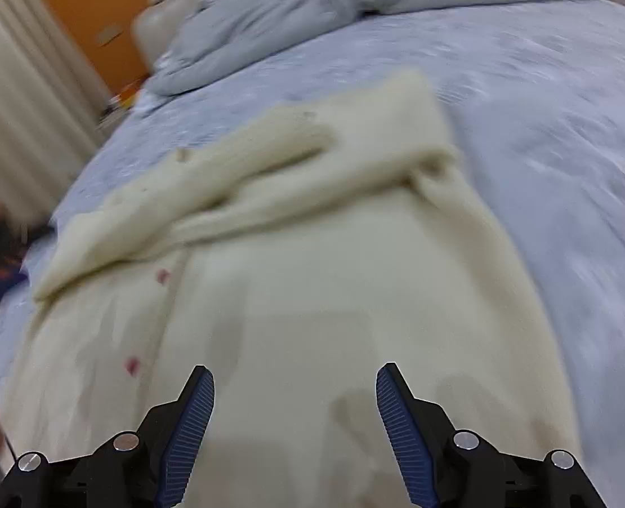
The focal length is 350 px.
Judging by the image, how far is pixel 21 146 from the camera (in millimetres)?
1126

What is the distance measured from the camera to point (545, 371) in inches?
4.98

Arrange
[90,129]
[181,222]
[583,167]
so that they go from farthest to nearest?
[90,129] > [181,222] > [583,167]

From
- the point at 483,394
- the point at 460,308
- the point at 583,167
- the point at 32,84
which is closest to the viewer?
the point at 483,394

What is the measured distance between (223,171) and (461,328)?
238 millimetres

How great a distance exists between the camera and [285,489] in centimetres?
13.3

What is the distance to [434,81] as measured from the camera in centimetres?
36.8

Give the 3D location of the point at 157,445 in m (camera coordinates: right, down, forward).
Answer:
(-0.038, 0.047, 0.070)

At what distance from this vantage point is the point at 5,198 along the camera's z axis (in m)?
1.024

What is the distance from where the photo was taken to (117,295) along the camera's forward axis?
292 millimetres

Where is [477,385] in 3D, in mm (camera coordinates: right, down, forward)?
(74, 56, 134)

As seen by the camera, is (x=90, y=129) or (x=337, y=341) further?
(x=90, y=129)

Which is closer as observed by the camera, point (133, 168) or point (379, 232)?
point (379, 232)

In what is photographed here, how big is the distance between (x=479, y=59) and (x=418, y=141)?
0.282 meters

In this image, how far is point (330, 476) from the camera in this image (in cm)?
13.1

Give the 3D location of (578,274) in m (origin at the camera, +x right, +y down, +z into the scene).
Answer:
(0.150, 0.007, 0.154)

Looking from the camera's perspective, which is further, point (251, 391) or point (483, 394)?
point (251, 391)

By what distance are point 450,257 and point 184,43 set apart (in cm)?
122.0

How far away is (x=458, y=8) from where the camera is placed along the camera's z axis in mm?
641

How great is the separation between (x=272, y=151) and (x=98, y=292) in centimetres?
22.5

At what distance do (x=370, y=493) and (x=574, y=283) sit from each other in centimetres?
15.1

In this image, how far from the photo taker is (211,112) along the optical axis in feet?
2.014

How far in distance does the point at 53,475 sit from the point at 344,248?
19.6 centimetres
